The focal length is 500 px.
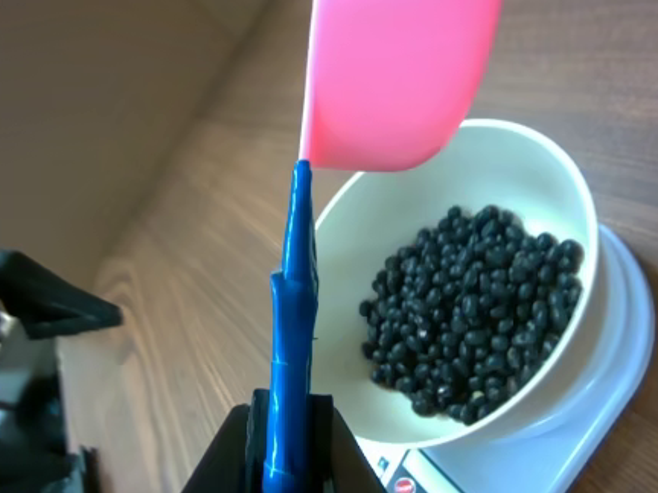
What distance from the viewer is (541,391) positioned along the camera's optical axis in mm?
189

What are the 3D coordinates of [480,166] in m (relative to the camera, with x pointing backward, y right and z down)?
(-0.279, 0.082, -0.044)

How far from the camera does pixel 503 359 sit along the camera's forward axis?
0.811ft

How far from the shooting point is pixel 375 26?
10.7 centimetres

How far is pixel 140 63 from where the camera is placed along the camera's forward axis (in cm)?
83.7

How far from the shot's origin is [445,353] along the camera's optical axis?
26.2cm

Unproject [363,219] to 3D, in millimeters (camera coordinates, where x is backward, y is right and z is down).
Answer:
(-314, 21, -17)

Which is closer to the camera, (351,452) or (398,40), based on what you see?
(351,452)

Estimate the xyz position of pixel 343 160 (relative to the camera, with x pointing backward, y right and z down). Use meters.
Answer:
(-0.124, 0.003, -0.021)

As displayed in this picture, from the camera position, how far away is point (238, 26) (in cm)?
89.7

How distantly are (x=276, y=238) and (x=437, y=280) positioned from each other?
28.0 cm

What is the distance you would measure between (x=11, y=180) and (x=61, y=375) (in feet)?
1.14

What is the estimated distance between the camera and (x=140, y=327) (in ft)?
2.20

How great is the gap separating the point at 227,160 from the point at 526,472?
0.57 m

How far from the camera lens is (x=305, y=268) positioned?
9.2cm

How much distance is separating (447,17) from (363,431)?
0.604ft

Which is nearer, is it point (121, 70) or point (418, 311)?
point (418, 311)

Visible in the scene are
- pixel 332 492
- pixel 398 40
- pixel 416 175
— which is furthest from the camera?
pixel 416 175

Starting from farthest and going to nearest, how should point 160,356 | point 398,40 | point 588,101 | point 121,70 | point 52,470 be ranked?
point 121,70 > point 160,356 > point 588,101 > point 52,470 > point 398,40

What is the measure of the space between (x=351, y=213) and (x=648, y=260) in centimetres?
16.0

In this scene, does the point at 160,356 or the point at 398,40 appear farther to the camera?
the point at 160,356

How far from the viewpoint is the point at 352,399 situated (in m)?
0.27

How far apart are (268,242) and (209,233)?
145 millimetres
